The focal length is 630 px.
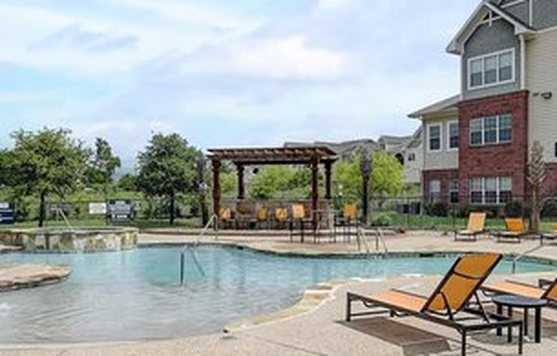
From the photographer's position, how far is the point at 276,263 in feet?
58.1

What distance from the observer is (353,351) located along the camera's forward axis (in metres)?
6.33

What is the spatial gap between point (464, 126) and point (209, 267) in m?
20.4

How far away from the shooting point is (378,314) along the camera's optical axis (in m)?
8.37

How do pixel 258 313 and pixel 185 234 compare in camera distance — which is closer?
pixel 258 313

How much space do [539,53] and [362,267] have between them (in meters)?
18.7

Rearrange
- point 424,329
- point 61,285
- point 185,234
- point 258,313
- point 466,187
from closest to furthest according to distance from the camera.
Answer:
1. point 424,329
2. point 258,313
3. point 61,285
4. point 185,234
5. point 466,187

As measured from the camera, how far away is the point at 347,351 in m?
6.33

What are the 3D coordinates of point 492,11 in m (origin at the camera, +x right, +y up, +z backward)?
(10.78, 8.31, -31.63)

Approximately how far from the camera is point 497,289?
26.6 ft

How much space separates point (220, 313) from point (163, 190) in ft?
80.5

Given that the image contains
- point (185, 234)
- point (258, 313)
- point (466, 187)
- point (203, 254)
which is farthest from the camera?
point (466, 187)

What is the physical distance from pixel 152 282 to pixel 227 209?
15843 millimetres

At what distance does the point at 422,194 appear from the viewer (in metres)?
36.2

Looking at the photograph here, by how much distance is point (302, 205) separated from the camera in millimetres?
28341

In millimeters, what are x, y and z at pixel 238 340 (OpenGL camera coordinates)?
(-433, -1787, -6838)

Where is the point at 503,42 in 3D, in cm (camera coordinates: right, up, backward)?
(1127, 672, -3138)

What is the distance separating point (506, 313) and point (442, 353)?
2.20 metres

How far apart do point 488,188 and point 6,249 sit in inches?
885

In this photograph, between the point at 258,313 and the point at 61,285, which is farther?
the point at 61,285

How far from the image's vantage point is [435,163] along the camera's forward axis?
117 ft

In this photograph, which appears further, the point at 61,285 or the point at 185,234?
the point at 185,234

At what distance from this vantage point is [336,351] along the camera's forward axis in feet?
20.7
